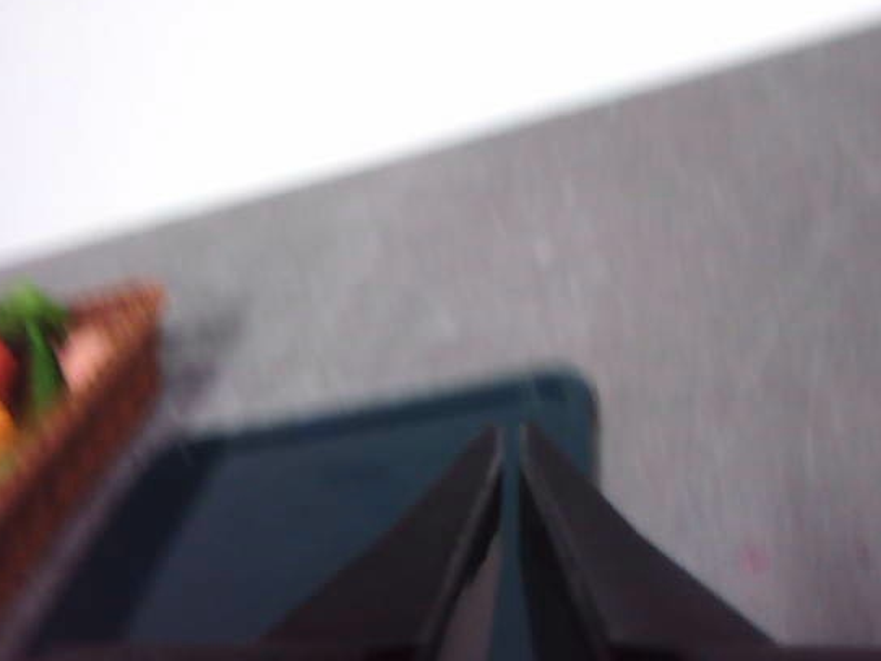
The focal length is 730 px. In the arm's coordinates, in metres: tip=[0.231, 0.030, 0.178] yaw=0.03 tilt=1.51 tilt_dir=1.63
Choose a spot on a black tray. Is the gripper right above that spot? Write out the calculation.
Black tray: at (300, 517)
Where the gripper would land: below the image
Gap right in the image ≈ -0.154 m
Gap up in the image ≈ 0.169 m
Image right, in the arm's axes = (cos(yaw), sin(yaw)) = (cos(0.03), sin(0.03)) = (1.000, 0.030)
Image up, in the arm's axes = (-sin(yaw), cos(yaw)) = (-0.030, 1.000)
Move = gap right × image right + gap up × image up = -0.154 × (1.000, 0.030) + 0.169 × (-0.030, 1.000) = (-0.159, 0.164) m
New position = tip + move = (0.231, 0.030) + (-0.159, 0.164) = (0.072, 0.194) m
Length of the move = √((-0.159)² + 0.164²) = 0.228 m
Lined up (within 0.02 m)? 0.228 ≥ 0.02, so no
